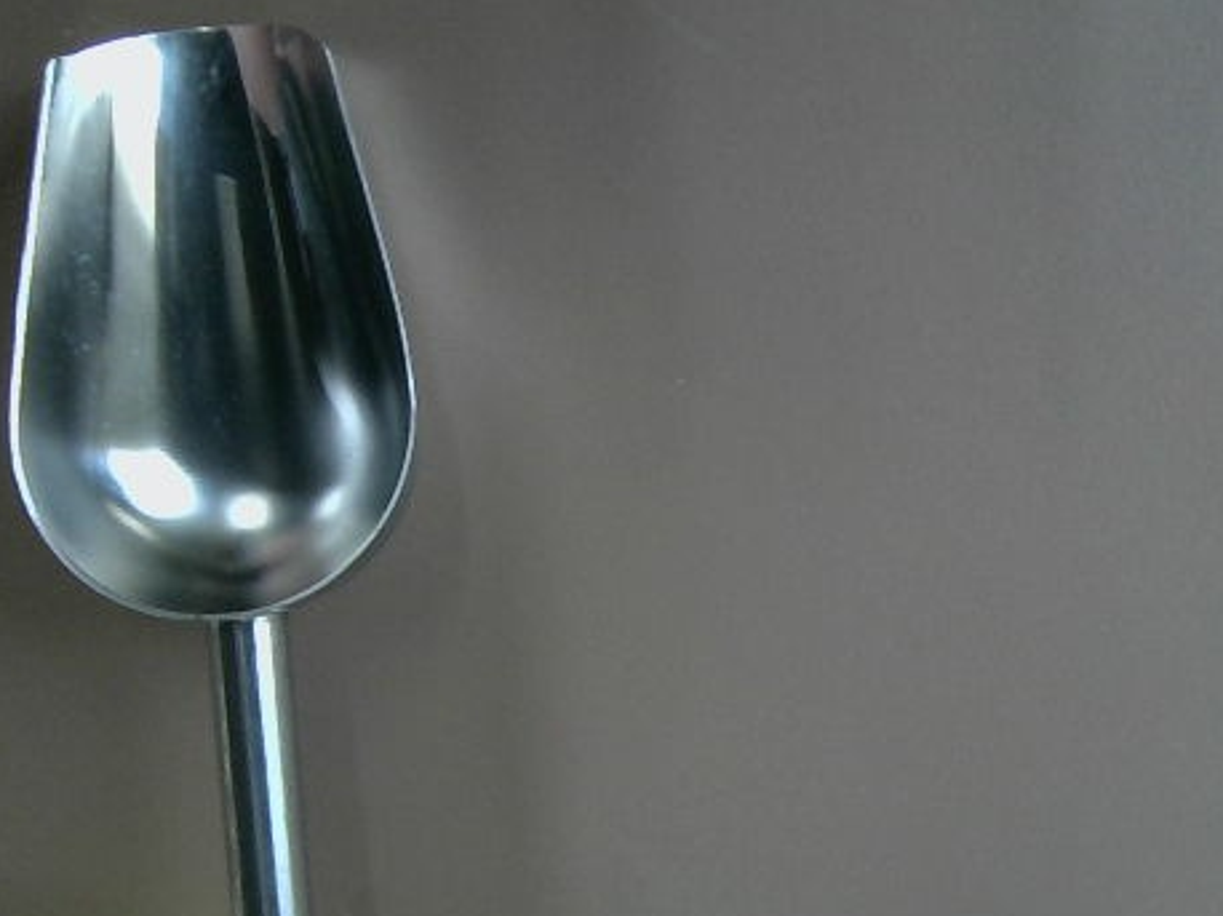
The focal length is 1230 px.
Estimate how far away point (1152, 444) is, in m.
0.34
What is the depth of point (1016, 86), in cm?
31.8
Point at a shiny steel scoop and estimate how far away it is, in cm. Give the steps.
Location: (209, 324)
Endpoints: (25, 510), (393, 510)
Size in the image = 393 - 25 = 368 px
True size ~ 8.7 cm
Depth = focal length * true size / size in the image = 1230 * 8.7 / 368 = 29.1 cm
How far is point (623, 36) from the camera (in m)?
0.31
